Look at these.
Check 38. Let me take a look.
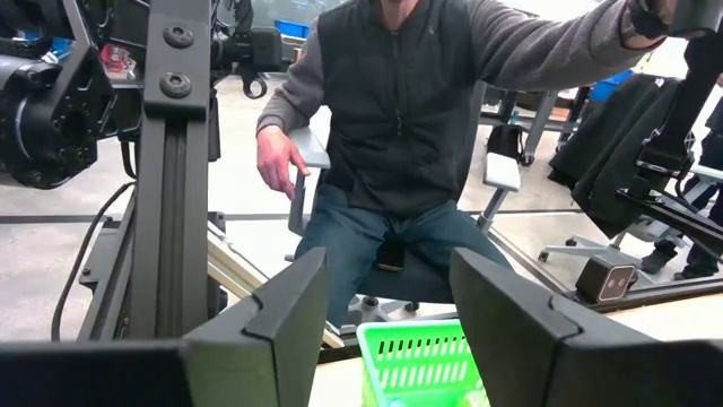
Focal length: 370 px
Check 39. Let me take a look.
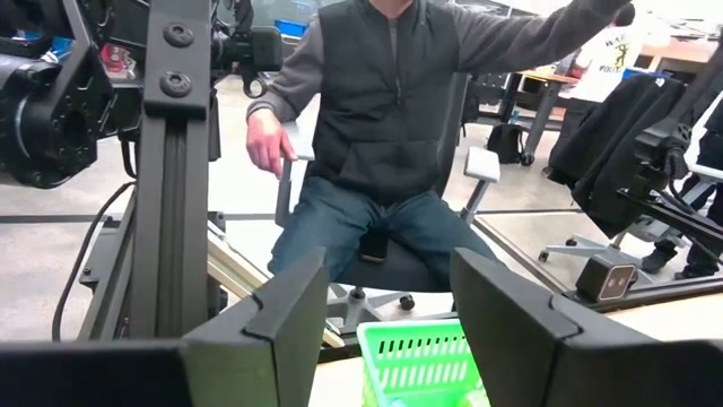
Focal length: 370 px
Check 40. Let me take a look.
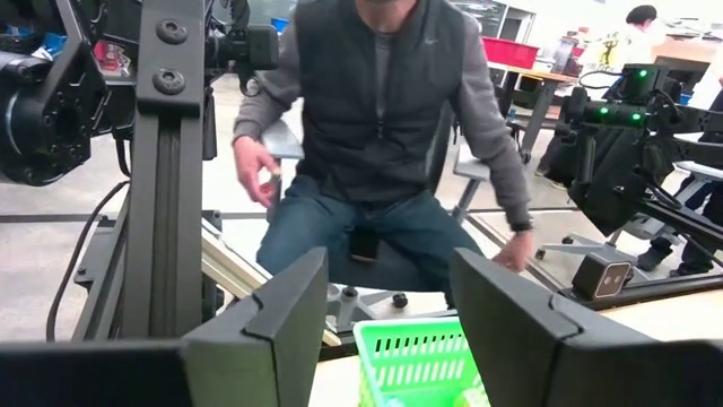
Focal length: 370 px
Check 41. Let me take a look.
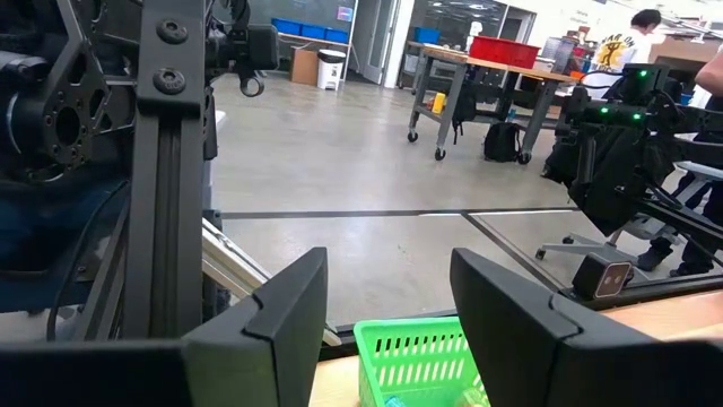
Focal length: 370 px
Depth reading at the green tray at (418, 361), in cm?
28.6 centimetres

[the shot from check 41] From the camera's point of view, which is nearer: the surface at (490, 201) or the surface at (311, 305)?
The surface at (311, 305)

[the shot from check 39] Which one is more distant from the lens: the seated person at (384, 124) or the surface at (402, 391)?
The seated person at (384, 124)

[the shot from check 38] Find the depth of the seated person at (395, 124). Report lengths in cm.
78.7 centimetres

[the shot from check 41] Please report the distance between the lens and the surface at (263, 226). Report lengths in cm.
197.1 centimetres

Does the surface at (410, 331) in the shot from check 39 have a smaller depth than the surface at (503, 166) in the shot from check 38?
Yes

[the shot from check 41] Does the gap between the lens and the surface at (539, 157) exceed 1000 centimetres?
No

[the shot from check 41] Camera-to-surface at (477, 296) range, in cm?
8.8 centimetres

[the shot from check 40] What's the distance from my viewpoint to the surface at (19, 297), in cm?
126.4 centimetres

